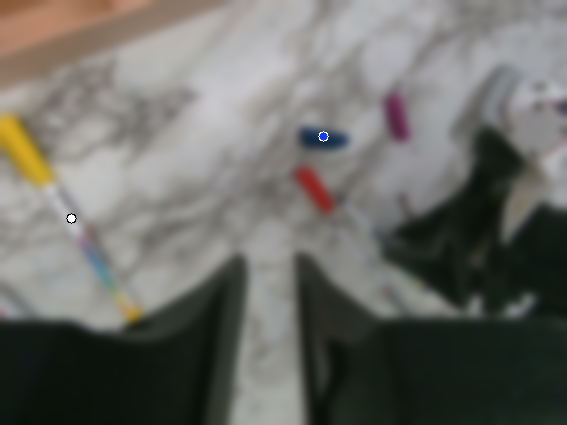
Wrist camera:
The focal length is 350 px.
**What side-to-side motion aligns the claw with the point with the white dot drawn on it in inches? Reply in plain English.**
The horizontal offset in the image from the tool tip to the point with the white dot drawn on it is 4.9 inches left.

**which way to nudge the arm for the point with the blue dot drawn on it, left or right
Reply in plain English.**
From the hand's current position, the point with the blue dot drawn on it is to the right.

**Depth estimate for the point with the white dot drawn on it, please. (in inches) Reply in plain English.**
In camera coordinates, the point with the white dot drawn on it has a depth of 8.3 inches.

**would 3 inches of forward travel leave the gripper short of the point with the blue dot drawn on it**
Yes.

